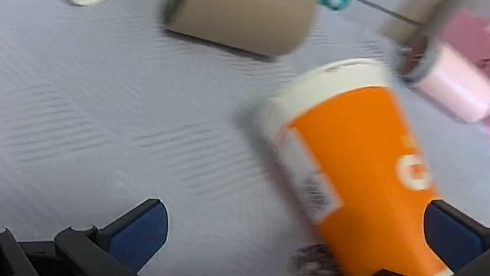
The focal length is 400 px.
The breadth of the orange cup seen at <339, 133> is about 7 cm.
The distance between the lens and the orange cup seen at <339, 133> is 20 cm.
